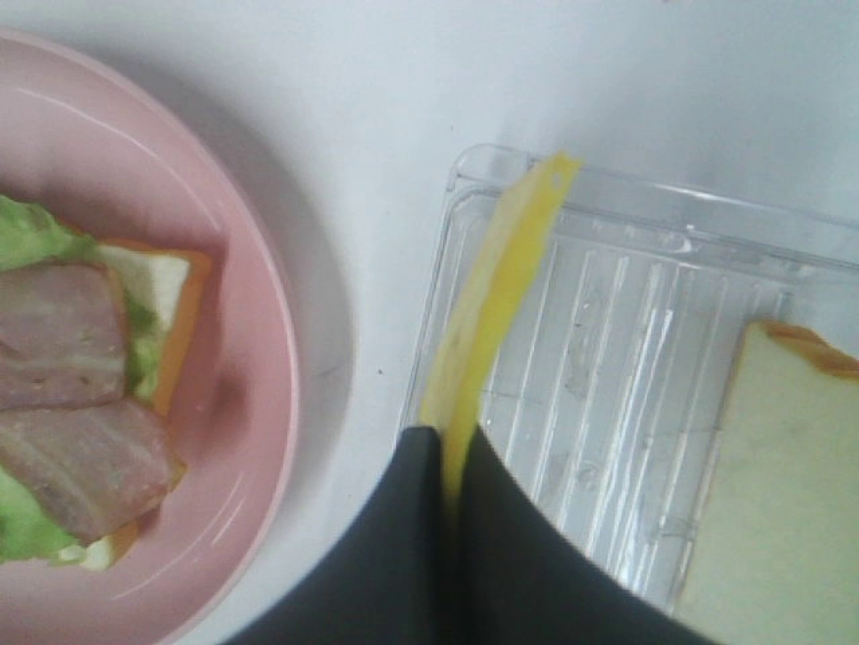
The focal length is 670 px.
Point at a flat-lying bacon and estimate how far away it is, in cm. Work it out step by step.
Location: (63, 348)
Opposite edges: (63, 264), (63, 406)
Size in the image = 406 - 264 = 142 px
True size ≈ 4.2 cm
Distance from the camera = focal length · true size / size in the image = 670 · 4.2 / 142 = 19.8 cm
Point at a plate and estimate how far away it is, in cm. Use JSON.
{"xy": [90, 148], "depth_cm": 22.0}
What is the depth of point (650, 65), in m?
0.219
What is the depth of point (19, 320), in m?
0.201
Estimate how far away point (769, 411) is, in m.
0.203
